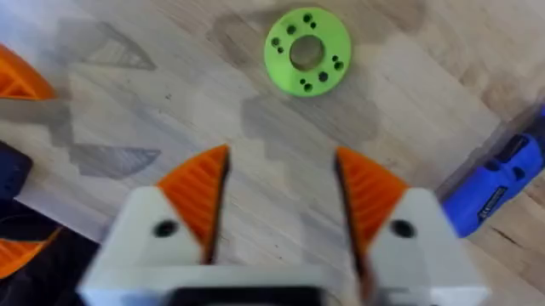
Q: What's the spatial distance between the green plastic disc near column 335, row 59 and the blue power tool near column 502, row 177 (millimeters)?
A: 228 mm.
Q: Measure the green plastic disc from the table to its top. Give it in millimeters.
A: 21 mm.
